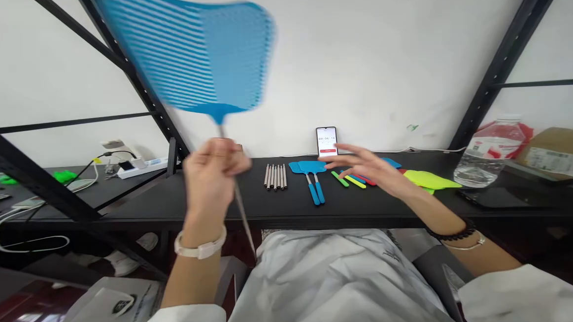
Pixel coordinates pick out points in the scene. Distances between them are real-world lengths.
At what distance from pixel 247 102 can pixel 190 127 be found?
0.678 m

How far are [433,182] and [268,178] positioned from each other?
0.463m

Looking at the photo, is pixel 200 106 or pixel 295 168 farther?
pixel 295 168

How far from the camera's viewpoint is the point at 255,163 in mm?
659

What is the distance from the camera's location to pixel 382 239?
0.436 meters

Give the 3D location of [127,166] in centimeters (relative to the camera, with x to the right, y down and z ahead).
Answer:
(-64.5, 2.7, 67.9)

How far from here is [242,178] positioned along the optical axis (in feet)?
1.786

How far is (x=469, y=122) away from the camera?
525 millimetres

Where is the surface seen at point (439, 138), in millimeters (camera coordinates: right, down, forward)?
(615, -122, 591)

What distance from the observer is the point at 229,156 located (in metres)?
0.184

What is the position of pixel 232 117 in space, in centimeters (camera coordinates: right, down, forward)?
(-22.3, -24.0, 65.3)

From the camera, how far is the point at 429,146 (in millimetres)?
616

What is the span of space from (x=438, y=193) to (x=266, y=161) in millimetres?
555

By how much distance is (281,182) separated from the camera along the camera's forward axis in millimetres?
484

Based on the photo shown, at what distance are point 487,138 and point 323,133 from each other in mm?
420

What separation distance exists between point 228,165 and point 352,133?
0.579 meters

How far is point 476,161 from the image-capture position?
369 mm

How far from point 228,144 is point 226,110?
47 millimetres

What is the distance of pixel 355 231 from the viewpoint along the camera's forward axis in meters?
0.470
